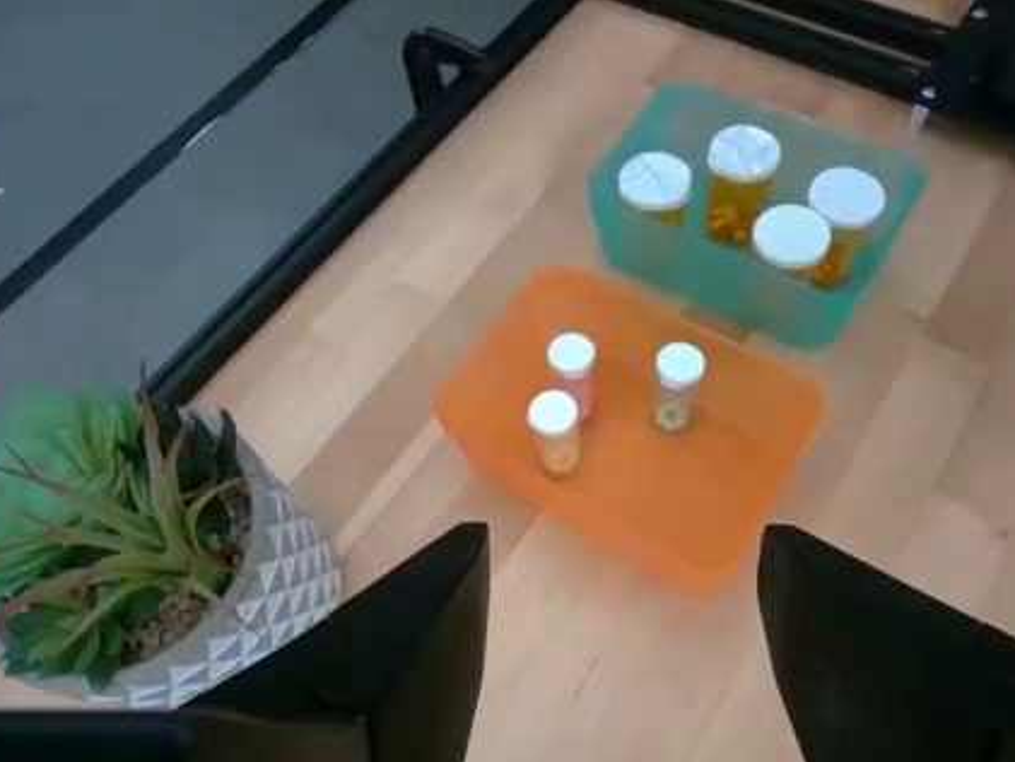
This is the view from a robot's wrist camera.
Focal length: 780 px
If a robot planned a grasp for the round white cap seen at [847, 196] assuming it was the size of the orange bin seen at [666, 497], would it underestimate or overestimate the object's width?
Overestimate
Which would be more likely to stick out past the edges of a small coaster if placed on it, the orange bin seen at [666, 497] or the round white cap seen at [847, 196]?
The orange bin
